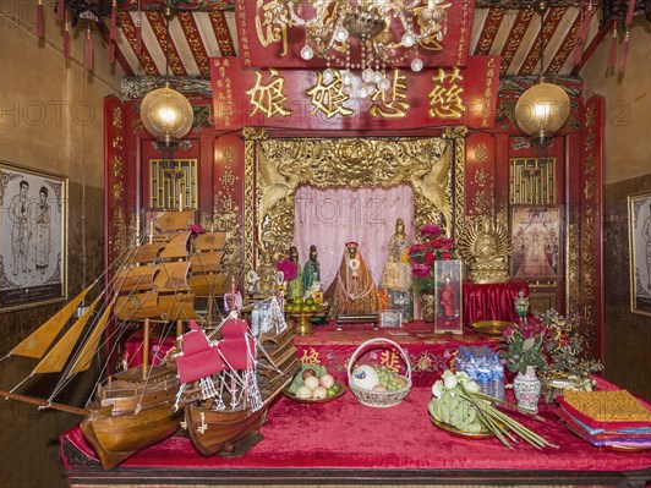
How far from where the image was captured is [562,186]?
18.5 feet

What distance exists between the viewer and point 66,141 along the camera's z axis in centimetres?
446

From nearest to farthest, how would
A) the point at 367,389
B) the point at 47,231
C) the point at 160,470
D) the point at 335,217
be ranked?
1. the point at 160,470
2. the point at 367,389
3. the point at 47,231
4. the point at 335,217

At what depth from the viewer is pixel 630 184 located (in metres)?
4.66

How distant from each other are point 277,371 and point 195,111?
4.35 meters

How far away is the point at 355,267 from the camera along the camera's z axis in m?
5.44

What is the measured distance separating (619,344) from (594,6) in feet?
12.5

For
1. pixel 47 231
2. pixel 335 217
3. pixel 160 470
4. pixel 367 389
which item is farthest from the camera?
pixel 335 217

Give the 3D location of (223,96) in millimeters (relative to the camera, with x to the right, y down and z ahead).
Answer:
(-1269, -1844, 5344)

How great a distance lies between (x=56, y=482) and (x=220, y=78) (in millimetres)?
4603

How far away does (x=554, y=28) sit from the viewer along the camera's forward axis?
524 centimetres

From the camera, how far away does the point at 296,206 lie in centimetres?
614

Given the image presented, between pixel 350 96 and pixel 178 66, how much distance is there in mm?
2381

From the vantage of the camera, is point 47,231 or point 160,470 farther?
point 47,231

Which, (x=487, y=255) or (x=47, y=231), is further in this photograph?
(x=487, y=255)

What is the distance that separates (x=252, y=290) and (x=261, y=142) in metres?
2.05

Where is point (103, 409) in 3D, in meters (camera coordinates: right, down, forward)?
(-1.02, 0.76, 1.99)

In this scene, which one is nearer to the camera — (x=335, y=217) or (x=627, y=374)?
(x=627, y=374)

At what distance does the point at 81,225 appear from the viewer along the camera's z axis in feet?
15.5

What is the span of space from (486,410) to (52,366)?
7.47ft

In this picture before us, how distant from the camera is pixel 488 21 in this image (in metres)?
5.18

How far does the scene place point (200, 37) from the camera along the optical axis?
5.43 m

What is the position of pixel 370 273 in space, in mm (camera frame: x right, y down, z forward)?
(601, 394, 5692)
